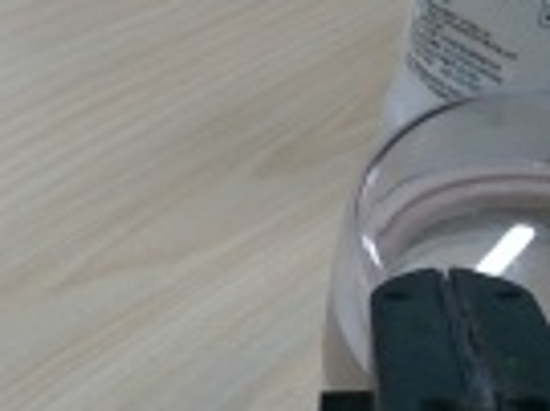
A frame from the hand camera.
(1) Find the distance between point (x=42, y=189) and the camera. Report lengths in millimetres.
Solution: 315 mm
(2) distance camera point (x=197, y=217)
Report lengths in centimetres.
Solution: 30.7 cm
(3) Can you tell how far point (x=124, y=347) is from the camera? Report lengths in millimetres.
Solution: 256 mm
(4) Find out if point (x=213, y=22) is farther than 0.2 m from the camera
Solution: yes
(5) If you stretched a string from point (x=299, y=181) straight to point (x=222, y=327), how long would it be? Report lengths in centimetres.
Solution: 8.1 cm
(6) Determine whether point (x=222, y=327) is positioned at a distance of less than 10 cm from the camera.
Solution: no
